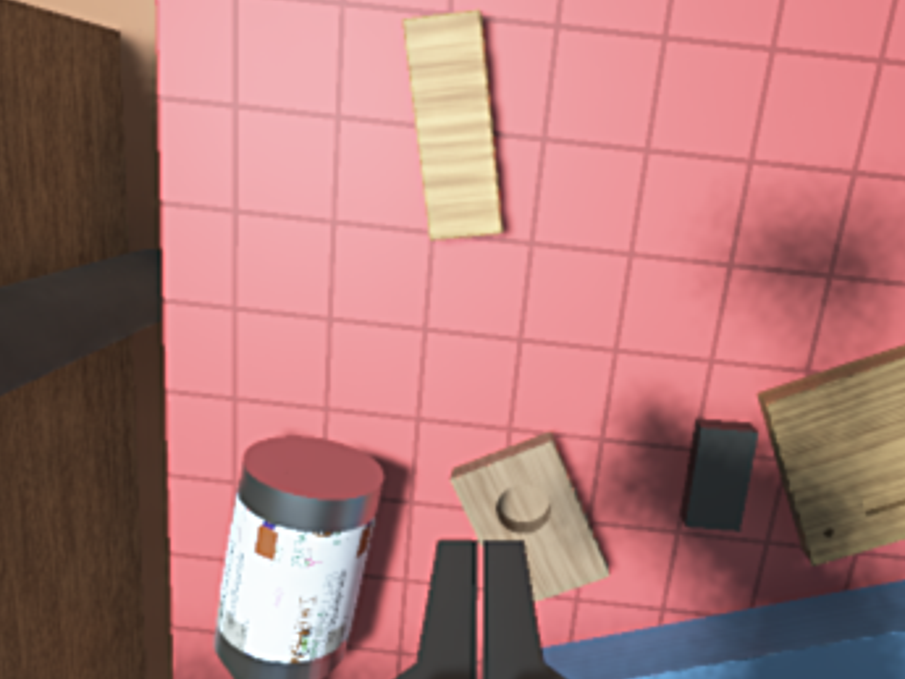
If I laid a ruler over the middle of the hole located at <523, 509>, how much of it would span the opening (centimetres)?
roughly 2.4 cm
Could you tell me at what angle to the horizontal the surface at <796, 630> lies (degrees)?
roughly 90 deg
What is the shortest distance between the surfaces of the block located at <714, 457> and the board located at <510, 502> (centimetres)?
roughly 3.8 cm
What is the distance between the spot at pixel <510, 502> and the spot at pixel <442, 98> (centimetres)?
roughly 17.2 cm
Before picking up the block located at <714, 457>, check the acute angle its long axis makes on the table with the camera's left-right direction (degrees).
roughly 87 deg
